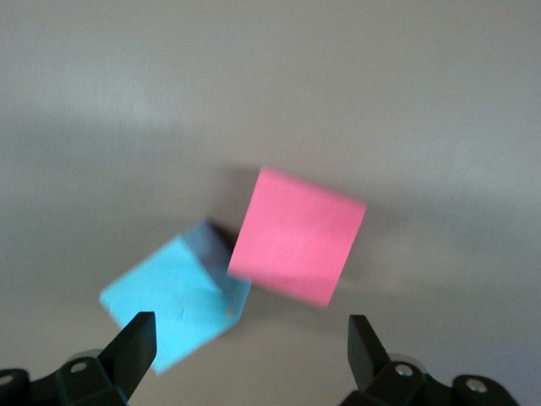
Someone named the side of the bright pink block at <301, 226> that the light blue block at <181, 283> is on and got it wrong. Which side did they name, left or right? Answer: right
If sunlight bounced off a mirror at the light blue block at <181, 283> and landed on the bright pink block at <301, 226>, which way in the frame would the reflected light travel, left or right? Answer: right
